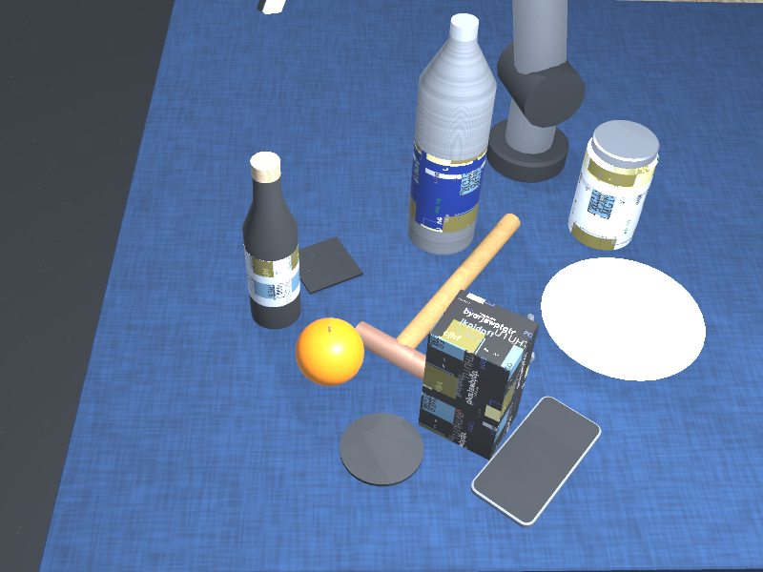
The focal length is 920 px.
[INFO] the spot at <17, 334> distance from lens: 187 cm
[INFO] viewer distance to the plate located at <623, 318>: 111 cm
[INFO] the bottle located at <271, 248> depth value: 99 cm
[INFO] the spot at <440, 418> to the coaster located at <381, 449> straight line: 7 cm
[INFO] the spot at <510, 82> minus the spot at <530, 433> depth: 22 cm
[INFO] camera depth of the coaster located at <381, 449>: 97 cm
[INFO] true distance the bottle located at <271, 248> to the spot at <438, 170>: 23 cm
